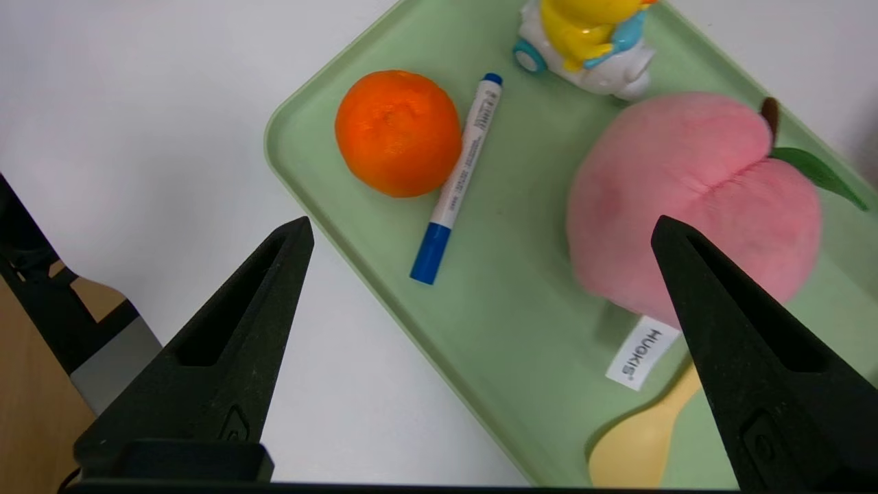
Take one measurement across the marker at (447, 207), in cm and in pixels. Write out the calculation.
True size ~ 14.5 cm
Endpoints: (420, 282), (496, 74)
Apparent size = sqrt((496 - 420)**2 + (282 - 74)**2) = 221 px
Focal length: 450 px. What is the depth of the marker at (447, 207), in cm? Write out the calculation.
Depth = focal length * true size / apparent size = 450 * 14.5 / 221 = 29.5 cm
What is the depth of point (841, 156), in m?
0.273
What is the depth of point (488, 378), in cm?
28.3
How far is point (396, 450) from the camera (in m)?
0.286
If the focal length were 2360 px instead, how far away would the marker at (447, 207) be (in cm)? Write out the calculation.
Depth = focal length * true size / apparent size = 2360 * 14.5 / 221 = 154.8 cm
